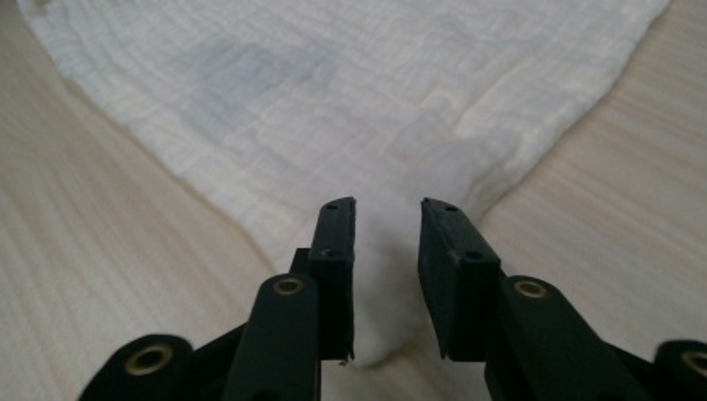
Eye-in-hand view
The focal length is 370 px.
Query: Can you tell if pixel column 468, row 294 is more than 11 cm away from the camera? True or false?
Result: False.
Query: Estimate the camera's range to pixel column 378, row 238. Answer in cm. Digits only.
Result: 13
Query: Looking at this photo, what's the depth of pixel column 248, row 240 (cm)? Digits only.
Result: 14
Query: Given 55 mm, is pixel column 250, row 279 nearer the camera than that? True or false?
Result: False.
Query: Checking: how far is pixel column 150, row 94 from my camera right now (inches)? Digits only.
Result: 7
